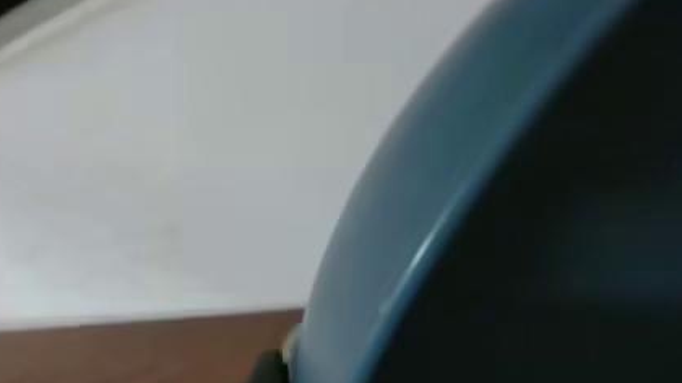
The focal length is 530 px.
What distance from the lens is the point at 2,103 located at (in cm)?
44.1

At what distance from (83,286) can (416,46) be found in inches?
20.90

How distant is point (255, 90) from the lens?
38.0 cm

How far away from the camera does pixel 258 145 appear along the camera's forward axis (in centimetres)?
41.6

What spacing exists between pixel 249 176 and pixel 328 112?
101mm

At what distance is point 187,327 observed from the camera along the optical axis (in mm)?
626

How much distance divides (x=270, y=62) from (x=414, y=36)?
9.9 centimetres

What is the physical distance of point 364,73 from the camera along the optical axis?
354mm

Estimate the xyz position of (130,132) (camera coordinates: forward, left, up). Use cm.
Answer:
(43.5, 18.0, 5.1)

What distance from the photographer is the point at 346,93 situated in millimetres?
367

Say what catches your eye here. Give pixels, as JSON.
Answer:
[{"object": "dark-blue dish", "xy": [580, 232]}]

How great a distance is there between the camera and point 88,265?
0.60 m

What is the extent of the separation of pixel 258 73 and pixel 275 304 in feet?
0.95

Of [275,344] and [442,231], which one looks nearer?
[442,231]

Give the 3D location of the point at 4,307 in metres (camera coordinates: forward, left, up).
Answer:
(0.744, 0.512, -0.177)

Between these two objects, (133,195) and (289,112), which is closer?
(289,112)

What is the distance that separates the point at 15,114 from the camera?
448mm

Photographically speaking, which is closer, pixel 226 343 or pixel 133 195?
pixel 133 195
